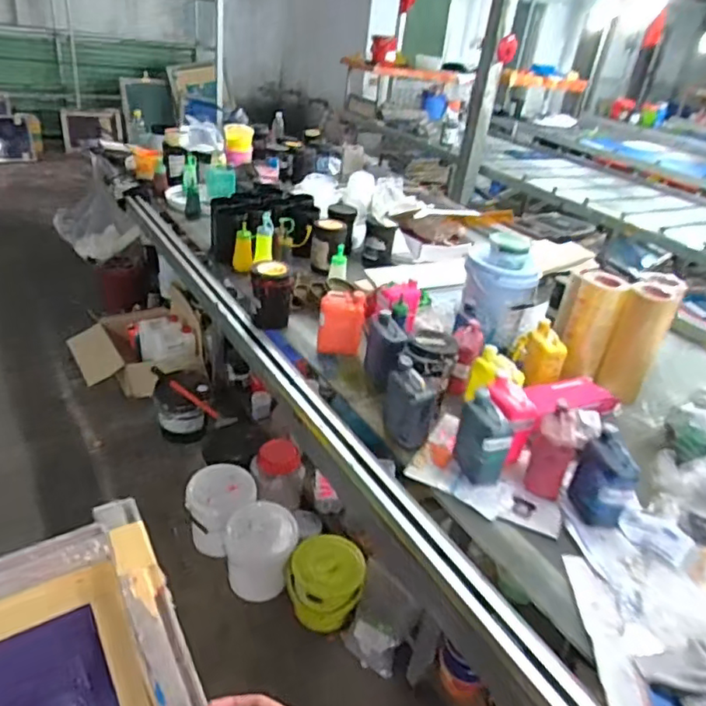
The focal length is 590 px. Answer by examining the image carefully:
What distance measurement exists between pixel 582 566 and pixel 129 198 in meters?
1.889

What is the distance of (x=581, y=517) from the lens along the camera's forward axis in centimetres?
106.5

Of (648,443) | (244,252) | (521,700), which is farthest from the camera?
(244,252)

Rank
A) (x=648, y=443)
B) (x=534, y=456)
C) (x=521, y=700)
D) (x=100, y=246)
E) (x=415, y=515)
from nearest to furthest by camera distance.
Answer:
(x=521, y=700)
(x=415, y=515)
(x=534, y=456)
(x=648, y=443)
(x=100, y=246)

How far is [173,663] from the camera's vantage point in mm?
530

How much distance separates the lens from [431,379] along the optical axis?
1.199 meters

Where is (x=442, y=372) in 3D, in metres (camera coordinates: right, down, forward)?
(0.181, 0.039, 1.188)

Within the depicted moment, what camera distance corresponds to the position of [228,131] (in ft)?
7.722

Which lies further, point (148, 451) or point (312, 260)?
point (148, 451)

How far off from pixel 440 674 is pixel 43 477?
141.8 centimetres

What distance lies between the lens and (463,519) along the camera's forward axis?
106.3cm

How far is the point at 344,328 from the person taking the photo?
1396 millimetres

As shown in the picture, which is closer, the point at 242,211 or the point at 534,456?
the point at 534,456

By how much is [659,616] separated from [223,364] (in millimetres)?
1810

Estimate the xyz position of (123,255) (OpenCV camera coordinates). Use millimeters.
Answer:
(-1053, -447, 2684)

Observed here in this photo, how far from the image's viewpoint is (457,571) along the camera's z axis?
913 millimetres

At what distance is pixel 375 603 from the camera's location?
1543mm

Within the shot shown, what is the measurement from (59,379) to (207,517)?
3.610ft

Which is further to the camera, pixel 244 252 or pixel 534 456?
pixel 244 252

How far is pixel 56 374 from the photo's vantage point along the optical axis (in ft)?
7.952

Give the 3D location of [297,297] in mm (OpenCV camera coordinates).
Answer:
(-158, -158, 1660)

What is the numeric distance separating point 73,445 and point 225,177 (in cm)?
109.6

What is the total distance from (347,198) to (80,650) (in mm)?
1871
